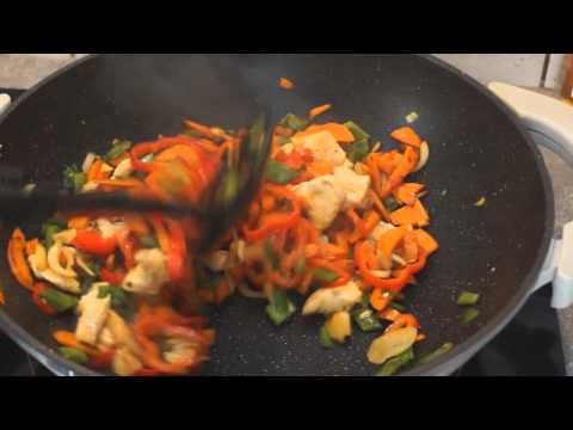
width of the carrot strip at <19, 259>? 0.009 meters.
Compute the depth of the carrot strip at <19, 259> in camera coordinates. 0.582 meters.
